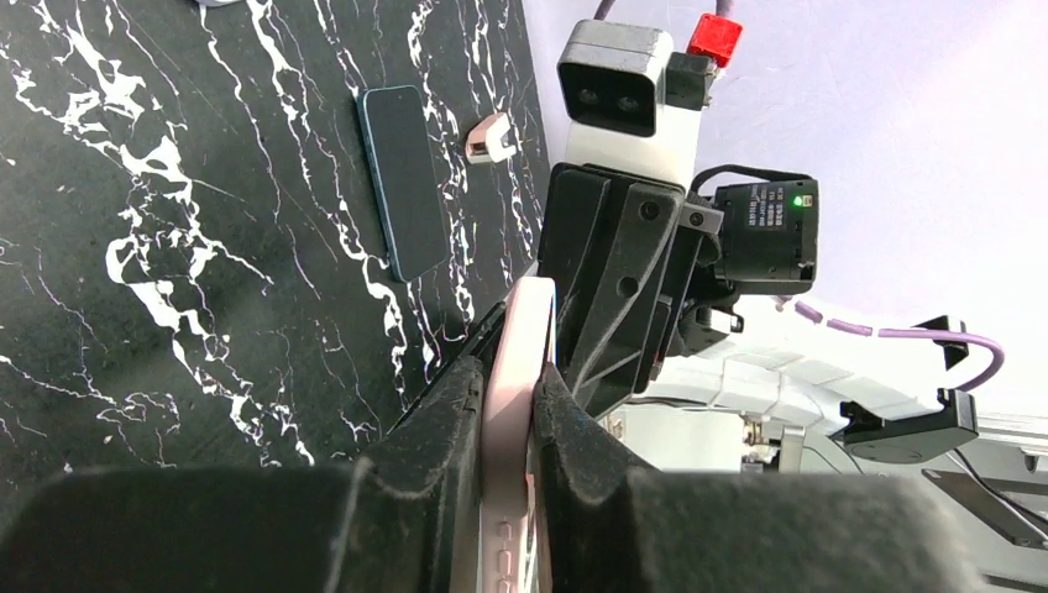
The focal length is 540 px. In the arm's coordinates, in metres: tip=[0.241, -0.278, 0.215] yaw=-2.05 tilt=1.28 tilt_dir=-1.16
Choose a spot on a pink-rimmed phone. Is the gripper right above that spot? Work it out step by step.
Pink-rimmed phone: at (525, 345)
Where the gripper would land: (98, 332)
Error right in the image ≈ -0.010 m, ignoring height (the point only appears right of the landing spot because of the viewpoint)
Error up in the image ≈ 0.007 m, ignoring height (the point only appears below the landing spot because of the viewpoint)
Image right, in the arm's axes = (cos(yaw), sin(yaw)) = (cos(-2.05), sin(-2.05)) = (-0.461, -0.887)
Image up, in the arm's axes = (-sin(yaw), cos(yaw)) = (0.887, -0.461)
Move = error right * image right + error up * image up = -0.010 * (-0.461, -0.887) + 0.007 * (0.887, -0.461) = (0.011, 0.006) m
Goal = tip + move = (0.241, -0.278) + (0.011, 0.006) = (0.252, -0.272) m
Length of the move = sqrt(0.011^2 + 0.006^2) = 0.013 m
Lined up (within 0.02 m)? 0.013 < 0.02, so yes
